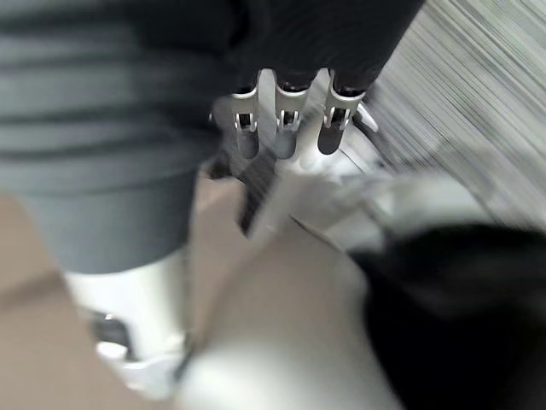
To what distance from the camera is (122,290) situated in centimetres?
6.5

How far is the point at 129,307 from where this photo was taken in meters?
0.068

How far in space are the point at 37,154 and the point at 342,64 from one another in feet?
0.227

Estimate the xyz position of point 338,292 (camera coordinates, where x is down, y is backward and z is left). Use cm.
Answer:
(4.7, -15.5, -4.4)

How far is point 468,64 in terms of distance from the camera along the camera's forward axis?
501 millimetres

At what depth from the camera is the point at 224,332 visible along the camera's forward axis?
0.390ft

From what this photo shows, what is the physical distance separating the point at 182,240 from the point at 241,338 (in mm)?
71

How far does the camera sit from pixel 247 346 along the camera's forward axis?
0.115 metres

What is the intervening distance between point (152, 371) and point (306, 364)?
0.066 meters

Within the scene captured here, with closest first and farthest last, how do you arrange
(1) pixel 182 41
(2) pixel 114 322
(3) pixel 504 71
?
(1) pixel 182 41
(2) pixel 114 322
(3) pixel 504 71

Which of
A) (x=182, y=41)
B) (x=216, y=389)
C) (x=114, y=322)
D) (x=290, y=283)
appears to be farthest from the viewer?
(x=290, y=283)

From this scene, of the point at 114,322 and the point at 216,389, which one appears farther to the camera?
the point at 216,389

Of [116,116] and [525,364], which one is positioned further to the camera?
[525,364]

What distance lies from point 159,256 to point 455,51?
68.3 centimetres

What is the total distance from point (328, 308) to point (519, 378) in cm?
10.7

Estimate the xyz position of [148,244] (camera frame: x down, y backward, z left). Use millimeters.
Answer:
(7, -60, 28)

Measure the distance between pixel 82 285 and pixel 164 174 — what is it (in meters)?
0.036

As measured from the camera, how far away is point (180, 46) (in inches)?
1.70

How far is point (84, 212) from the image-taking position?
0.052m

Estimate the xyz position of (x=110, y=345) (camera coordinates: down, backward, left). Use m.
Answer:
(0.038, -0.074, 0.045)

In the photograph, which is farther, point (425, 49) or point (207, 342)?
point (425, 49)

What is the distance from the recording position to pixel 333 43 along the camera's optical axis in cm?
6.0

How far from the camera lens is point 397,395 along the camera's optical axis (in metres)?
0.130
